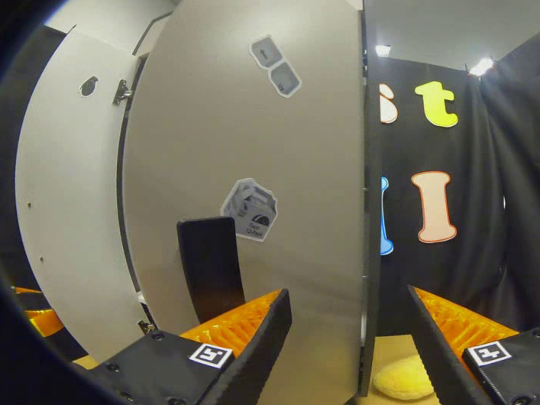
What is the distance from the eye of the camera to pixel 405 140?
798mm

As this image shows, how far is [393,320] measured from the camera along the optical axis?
2.445ft

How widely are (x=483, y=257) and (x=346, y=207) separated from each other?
889 mm

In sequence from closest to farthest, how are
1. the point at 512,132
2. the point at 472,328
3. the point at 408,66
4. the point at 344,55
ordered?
the point at 472,328 < the point at 344,55 < the point at 512,132 < the point at 408,66

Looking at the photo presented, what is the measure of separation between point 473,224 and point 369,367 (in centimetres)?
81.9

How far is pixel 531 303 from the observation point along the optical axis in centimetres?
40.0

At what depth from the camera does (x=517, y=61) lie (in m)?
0.43

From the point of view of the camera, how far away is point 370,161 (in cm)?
25.9

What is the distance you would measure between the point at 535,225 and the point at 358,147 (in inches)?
32.67

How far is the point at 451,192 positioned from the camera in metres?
0.77

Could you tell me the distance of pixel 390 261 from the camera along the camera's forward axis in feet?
2.45

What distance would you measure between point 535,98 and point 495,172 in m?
0.43

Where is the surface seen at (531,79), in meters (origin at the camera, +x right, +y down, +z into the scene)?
(0.924, -0.543, 0.385)

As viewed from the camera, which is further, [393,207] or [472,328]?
[393,207]

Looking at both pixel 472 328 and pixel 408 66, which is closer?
pixel 472 328

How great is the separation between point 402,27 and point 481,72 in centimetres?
54.6

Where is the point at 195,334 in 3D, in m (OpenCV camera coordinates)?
(-0.042, 0.071, 0.100)

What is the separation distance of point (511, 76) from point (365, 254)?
1.12 metres

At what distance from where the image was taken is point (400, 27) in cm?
88.9

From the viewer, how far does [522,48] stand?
368mm

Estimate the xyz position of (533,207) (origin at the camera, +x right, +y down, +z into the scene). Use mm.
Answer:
(892, 41, 472)

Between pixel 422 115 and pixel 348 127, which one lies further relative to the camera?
pixel 422 115

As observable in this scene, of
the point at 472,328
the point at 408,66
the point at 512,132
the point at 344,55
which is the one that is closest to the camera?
the point at 472,328
